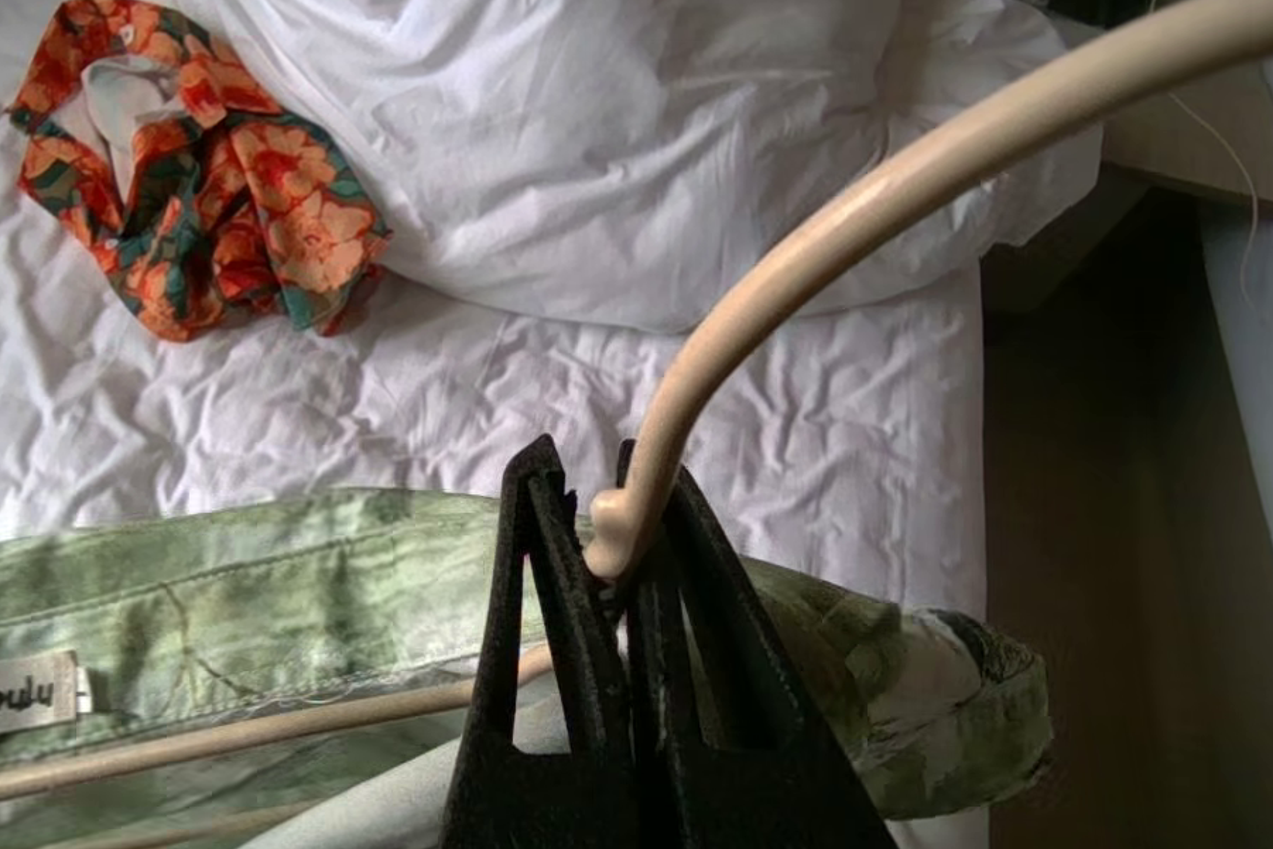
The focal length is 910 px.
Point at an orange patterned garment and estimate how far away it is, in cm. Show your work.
Pixel: (218, 209)
Edge pixels: (106, 272), (264, 93)
Span in pixels = √((264 − 106)² + (272 − 93)²) = 239 px
Real span ≈ 22.1 cm
Distance = focal length × real span ÷ span in pixels = 910 × 22.1 ÷ 239 = 84.1 cm
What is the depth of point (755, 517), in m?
0.803
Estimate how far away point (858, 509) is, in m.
0.817
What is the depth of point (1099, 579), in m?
1.570
